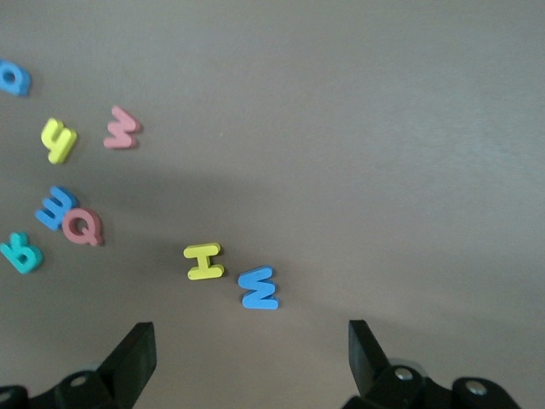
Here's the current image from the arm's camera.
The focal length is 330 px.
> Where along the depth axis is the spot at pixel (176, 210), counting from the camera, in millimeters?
295 millimeters
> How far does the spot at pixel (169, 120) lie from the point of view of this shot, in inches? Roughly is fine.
11 inches
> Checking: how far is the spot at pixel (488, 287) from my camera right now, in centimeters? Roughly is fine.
28 centimeters
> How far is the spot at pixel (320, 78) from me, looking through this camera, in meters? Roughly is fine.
0.27 meters
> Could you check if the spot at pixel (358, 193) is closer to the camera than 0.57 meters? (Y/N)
Y
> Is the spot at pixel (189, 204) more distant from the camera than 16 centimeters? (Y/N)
Y
